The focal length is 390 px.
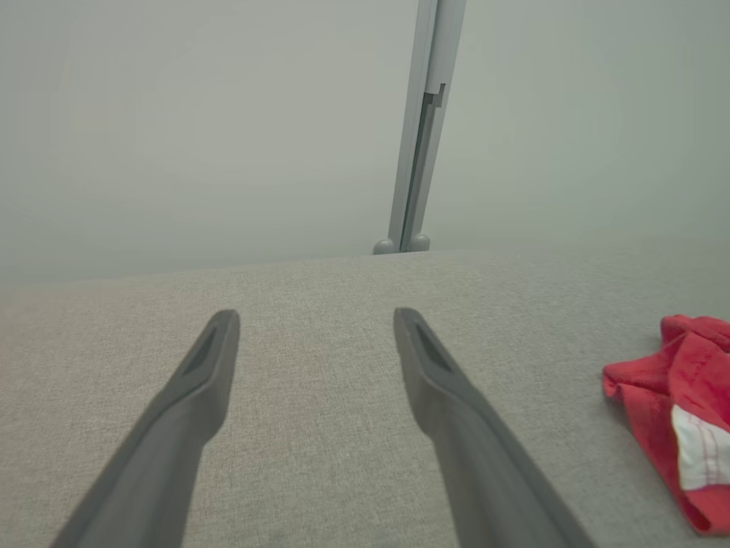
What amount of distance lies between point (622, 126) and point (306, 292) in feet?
2.46

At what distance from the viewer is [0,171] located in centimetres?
48.8

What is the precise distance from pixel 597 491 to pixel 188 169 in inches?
23.71

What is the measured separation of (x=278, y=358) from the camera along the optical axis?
0.26 metres

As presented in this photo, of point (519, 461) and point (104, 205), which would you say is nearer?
point (519, 461)

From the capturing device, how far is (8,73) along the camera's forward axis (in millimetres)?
442

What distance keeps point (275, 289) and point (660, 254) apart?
0.46 meters

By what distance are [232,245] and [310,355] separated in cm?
44.8

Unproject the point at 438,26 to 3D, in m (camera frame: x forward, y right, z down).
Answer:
(0.602, 0.108, -0.369)

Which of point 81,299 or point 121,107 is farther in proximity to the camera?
point 121,107

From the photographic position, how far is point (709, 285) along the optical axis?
16.66 inches

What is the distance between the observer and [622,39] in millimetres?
689

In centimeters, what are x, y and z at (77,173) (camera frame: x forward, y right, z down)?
(52.5, -41.6, -14.8)

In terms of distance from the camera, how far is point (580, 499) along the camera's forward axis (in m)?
0.20

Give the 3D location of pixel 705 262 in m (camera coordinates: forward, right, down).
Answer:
(0.480, 0.395, -0.013)

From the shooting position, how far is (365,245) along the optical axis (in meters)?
0.75

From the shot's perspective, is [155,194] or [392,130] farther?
[392,130]

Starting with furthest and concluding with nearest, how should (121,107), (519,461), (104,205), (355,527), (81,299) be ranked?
(104,205) → (121,107) → (81,299) → (355,527) → (519,461)

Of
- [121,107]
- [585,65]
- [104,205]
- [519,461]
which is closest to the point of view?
[519,461]

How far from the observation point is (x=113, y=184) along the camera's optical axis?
0.55 meters

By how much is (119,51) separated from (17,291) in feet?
1.11

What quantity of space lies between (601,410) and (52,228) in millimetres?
711

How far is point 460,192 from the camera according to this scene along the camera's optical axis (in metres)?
0.76
